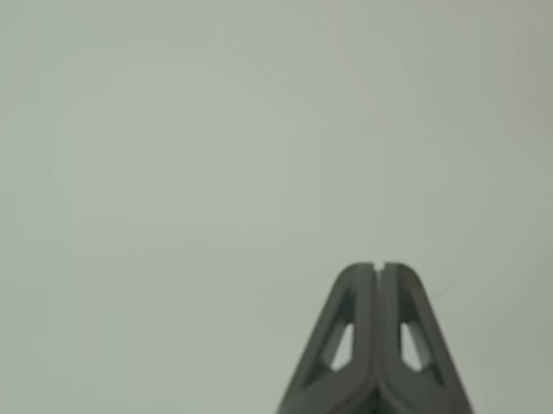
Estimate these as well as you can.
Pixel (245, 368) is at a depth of 74.8 centimetres.
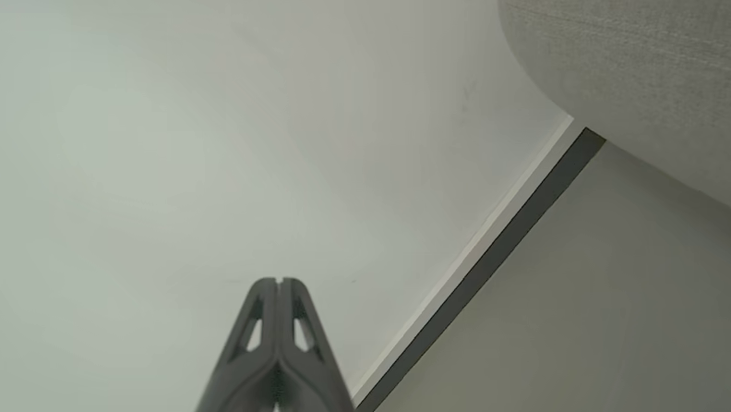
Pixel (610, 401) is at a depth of 52.9 centimetres.
